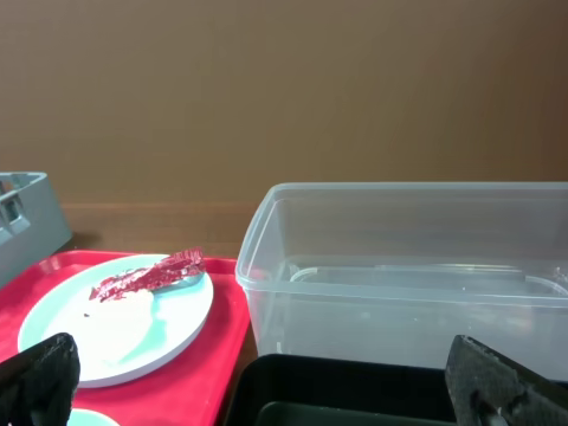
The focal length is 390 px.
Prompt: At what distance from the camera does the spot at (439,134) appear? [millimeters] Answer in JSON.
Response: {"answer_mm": 571}

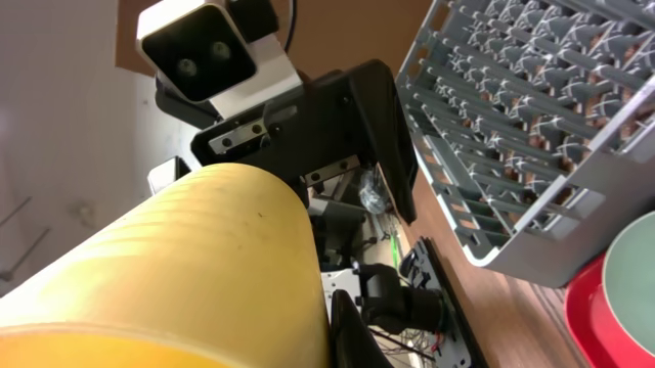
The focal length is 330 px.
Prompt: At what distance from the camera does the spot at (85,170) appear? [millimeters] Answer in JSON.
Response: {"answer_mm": 2408}

